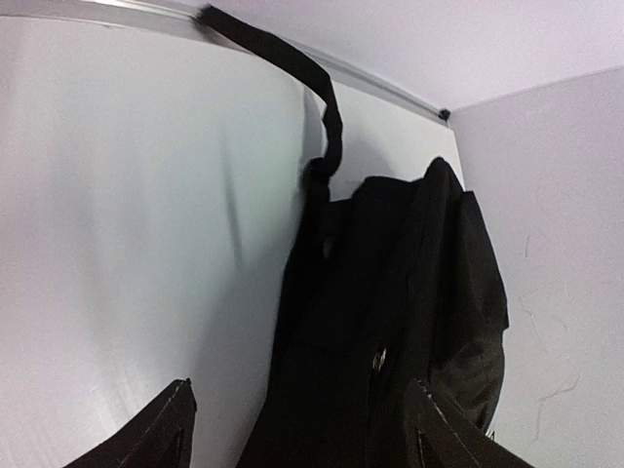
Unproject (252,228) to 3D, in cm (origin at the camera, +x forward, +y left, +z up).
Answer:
(25.0, 3.9, -0.1)

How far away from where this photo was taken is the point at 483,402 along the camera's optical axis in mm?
212

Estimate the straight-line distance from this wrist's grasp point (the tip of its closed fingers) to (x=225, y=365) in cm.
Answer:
14.4

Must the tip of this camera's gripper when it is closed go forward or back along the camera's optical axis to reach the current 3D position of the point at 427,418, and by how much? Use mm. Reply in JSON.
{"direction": "back", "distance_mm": 19}

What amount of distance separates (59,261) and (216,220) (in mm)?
111

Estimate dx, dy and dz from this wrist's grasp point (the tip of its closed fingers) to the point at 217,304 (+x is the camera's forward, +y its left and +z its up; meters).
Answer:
(0.128, 0.060, -0.002)

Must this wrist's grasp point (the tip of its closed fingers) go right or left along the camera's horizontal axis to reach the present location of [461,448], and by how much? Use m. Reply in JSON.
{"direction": "right", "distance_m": 0.034}

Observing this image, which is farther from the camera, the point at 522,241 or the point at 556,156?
the point at 522,241

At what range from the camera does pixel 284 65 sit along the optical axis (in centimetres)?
29.2

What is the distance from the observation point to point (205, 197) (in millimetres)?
225

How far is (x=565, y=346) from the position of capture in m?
0.494

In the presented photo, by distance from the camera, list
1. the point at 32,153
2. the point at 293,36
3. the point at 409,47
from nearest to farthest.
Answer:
the point at 32,153 < the point at 293,36 < the point at 409,47

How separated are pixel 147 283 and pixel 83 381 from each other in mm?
75

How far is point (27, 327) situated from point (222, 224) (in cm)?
14.8

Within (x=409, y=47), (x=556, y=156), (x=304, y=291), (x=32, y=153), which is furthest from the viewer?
(x=556, y=156)

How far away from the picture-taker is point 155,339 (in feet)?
0.612

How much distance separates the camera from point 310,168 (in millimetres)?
301

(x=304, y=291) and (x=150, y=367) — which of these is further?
(x=304, y=291)

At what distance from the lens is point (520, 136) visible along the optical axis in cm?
54.7

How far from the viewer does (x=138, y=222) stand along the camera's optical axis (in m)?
0.189

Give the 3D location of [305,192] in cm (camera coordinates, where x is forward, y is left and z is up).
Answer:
(29.5, -0.2, 3.1)

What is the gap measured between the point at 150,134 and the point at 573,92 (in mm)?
699

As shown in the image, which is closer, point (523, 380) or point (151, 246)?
point (151, 246)

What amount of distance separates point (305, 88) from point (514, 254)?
53.4cm

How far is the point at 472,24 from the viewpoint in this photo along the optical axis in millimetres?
321

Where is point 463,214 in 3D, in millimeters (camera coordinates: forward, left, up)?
(254, -132, 11)

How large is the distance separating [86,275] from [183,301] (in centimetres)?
6.6
